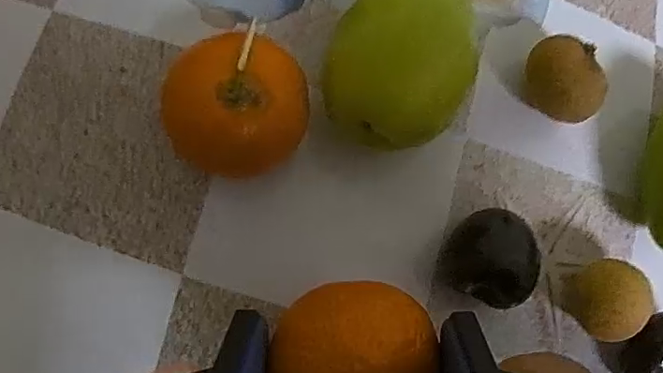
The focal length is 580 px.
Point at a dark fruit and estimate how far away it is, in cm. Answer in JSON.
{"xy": [490, 257], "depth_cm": 14.1}
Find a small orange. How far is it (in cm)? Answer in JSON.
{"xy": [230, 121], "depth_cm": 12.7}
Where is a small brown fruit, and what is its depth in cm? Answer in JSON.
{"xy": [563, 75], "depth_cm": 15.4}
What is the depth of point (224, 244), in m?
0.149
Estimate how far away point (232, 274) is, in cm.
14.8
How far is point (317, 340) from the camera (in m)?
0.107
